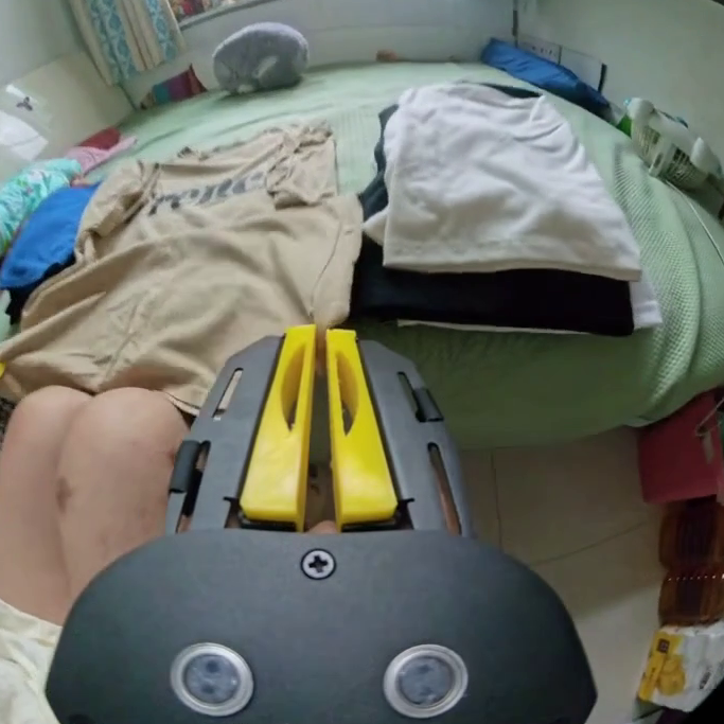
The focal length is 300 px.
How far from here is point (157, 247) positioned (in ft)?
1.288

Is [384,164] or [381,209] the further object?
[384,164]

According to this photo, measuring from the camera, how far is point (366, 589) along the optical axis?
45mm

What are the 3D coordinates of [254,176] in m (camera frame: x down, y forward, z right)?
(-0.355, 0.471, -0.200)

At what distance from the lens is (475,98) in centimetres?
31.5

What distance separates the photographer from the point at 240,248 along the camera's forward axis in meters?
0.357

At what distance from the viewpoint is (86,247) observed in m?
0.364

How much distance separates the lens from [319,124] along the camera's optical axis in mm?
559

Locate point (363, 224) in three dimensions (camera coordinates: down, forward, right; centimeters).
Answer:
(-13.4, 26.9, 0.3)

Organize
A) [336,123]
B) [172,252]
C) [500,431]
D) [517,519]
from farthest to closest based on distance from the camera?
[517,519] → [336,123] → [172,252] → [500,431]

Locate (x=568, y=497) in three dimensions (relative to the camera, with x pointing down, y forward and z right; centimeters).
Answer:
(38.1, 67.3, 58.0)

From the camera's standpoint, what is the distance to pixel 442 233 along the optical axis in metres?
0.254

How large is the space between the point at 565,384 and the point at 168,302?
496 mm

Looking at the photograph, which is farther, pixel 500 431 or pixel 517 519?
pixel 517 519

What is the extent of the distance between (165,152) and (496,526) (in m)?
1.456

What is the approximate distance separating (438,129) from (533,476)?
819 mm

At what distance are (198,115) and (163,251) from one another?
3.512 feet

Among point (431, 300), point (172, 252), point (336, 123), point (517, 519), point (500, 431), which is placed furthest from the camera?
point (517, 519)

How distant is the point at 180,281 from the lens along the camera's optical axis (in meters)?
0.347

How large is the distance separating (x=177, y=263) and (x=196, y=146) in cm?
55.4

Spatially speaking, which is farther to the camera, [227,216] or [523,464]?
[523,464]

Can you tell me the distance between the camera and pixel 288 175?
0.452 meters

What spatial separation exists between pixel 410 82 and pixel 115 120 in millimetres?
1874
